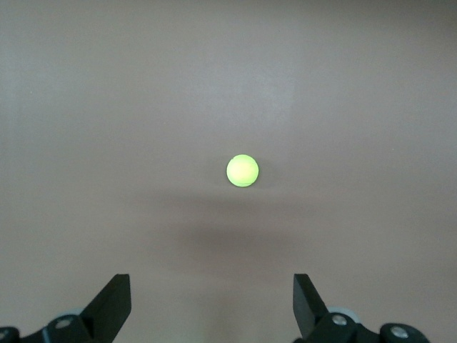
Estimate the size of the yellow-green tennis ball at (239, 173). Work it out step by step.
True size ≈ 6.4 cm
Edges: (231, 182), (253, 160)
Size in pixels = √((253 − 231)² + (182 − 160)²) = 31 px
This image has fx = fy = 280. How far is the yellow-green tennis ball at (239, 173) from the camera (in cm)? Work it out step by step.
Distance from the camera = focal length × true size / size in pixels = 280 × 6.4 / 31 = 57.8 cm
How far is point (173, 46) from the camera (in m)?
0.571
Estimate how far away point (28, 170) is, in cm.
63.0
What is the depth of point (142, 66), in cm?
58.1
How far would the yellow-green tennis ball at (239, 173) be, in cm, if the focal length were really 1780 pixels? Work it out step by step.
Distance from the camera = focal length × true size / size in pixels = 1780 × 6.4 / 31 = 367.5 cm
